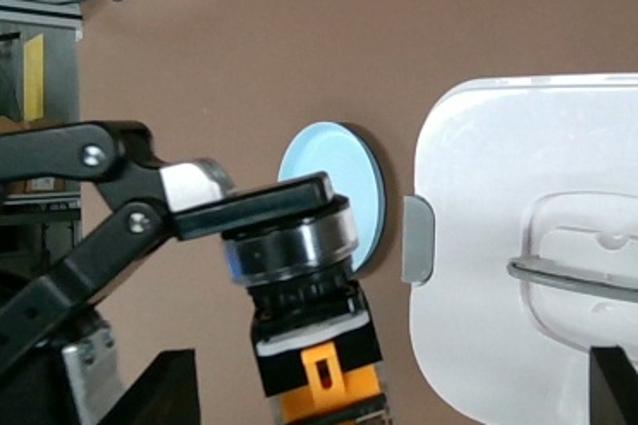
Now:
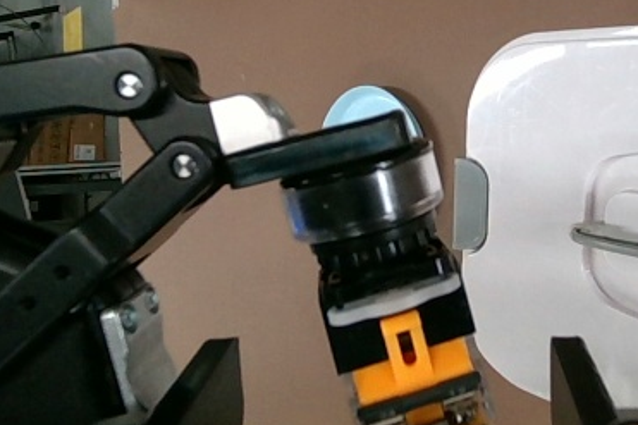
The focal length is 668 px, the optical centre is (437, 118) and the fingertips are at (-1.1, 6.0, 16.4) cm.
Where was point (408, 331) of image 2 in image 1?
[325, 360]
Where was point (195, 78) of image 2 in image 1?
[149, 144]
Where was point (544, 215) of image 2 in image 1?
[485, 250]
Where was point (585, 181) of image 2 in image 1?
[522, 218]
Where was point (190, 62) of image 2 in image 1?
[145, 131]
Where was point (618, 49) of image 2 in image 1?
[550, 96]
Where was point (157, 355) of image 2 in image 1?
[112, 382]
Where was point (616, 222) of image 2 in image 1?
[550, 257]
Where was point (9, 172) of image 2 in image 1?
out of view
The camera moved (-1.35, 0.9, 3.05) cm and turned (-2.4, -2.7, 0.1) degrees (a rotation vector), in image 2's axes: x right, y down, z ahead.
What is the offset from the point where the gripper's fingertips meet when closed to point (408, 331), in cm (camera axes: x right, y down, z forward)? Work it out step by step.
Same point in image 1: (325, 360)
Lens distortion: small
Without the rotation = (325, 360) rotated by (2.4, 2.7, -0.1) degrees = (359, 327)
Shift in x = 359 - 408 = -49 px
Pixels from centre = 359 - 437 = -78 px
Depth = (focal length × move right - pixels from centre × move ahead) / shift = (668 × (-1.35) - (-78) × 3.05) / (-49) = (-901.8 - (-237.9)) / (-49) = -663.9 / (-49) = 13.5 cm
Right of the camera = (x - centre x) × depth / focal length = (408 - 437) × 13.5 / 668 = -0.6 cm
Down from the camera = (y - centre y) × depth / focal length = (331 - 118) × 13.5 / 668 = 4.3 cm
Offset = (right, down, depth) - fingertips = (-0.6, 4.3, 13.5) - (-1.1, 6.0, 16.4) = (0.5, -1.7, -2.9) cm
Between the fingers? no
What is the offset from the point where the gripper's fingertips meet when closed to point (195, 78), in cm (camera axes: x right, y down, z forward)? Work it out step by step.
Same point in image 1: (149, 144)
Lens distortion: small
Without the rotation = (149, 144) rotated by (2.4, 2.7, -0.1) degrees = (186, 116)
Shift in y = 116 - 78 = 38 px
Pixels from centre = 116 - 118 = -2 px
Depth = (focal length × move down - pixels from centre × move ahead) / shift = (668 × 0.9 - (-2) × 3.05) / 38 = (601.2 - (-6.1)) / 38 = 607.3 / 38 = 16.0 cm
Right of the camera = (x - centre x) × depth / focal length = (195 - 437) × 16.0 / 668 = -5.8 cm
Down from the camera = (y - centre y) × depth / focal length = (78 - 118) × 16.0 / 668 = -1.0 cm
Offset = (right, down, depth) - fingertips = (-5.8, -1.0, 16.0) - (-1.1, 6.0, 16.4) = (-4.7, -7.0, -0.4) cm
Between the fingers? no
